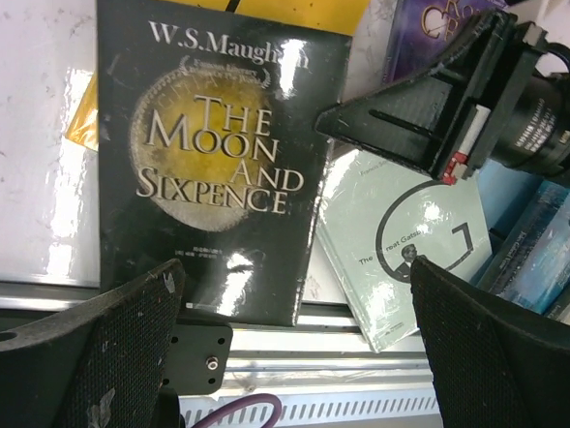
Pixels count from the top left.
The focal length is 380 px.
What's the spatial distance between the spot at (269, 248) and the spot at (318, 317) (mm)? The real-world distance between the spot at (269, 248) and the spot at (318, 317) is approximately 134 mm.
closer one? the spot at (318, 317) / the spot at (274, 159) Looking at the spot at (318, 317) and the spot at (274, 159), the camera sits closer to the spot at (274, 159).
Between the spot at (494, 63) and the spot at (269, 248), which is further from where the shot was taken? From the camera's viewpoint, the farther of the spot at (269, 248) and the spot at (494, 63) is the spot at (269, 248).
am i right that the spot at (365, 338) is further from camera than the spot at (134, 76)
Yes or no? Yes.
How far away from the viewer does the spot at (483, 86) sit (mm)? Measured from the camera, the spot at (483, 86) is 215 mm away.
Compute the norm of the vector from the spot at (365, 338) to the spot at (494, 63). Measure in mm. In the real scene, the spot at (365, 338) and the spot at (494, 63) are separated by 272 mm, point to point.
